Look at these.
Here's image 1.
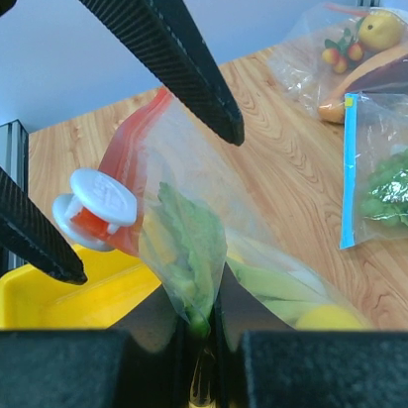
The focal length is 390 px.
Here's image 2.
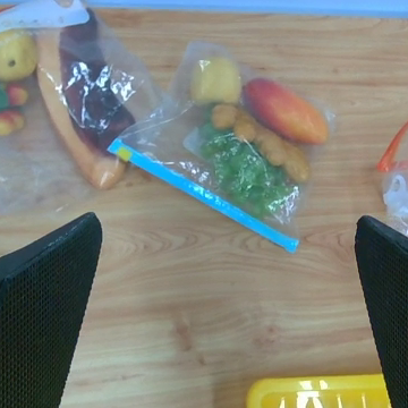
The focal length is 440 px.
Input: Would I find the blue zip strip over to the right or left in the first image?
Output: right
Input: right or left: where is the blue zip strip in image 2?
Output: left
